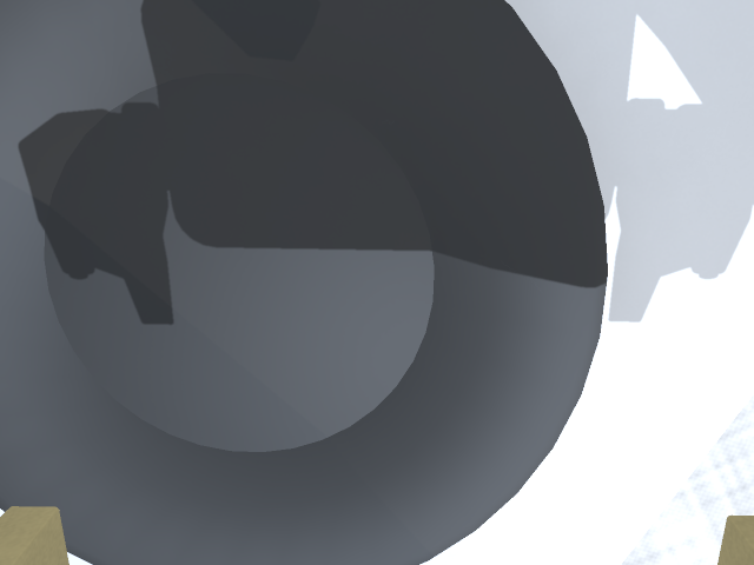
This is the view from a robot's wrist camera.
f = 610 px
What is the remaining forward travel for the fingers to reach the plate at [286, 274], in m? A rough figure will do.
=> About 0.06 metres
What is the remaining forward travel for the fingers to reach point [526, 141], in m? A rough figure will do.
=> About 0.05 metres
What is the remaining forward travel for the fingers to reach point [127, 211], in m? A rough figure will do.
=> About 0.06 metres
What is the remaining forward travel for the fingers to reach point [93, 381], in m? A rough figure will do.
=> About 0.06 metres
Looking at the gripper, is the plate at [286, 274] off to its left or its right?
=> Left
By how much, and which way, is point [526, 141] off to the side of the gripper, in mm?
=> Right by 28 millimetres
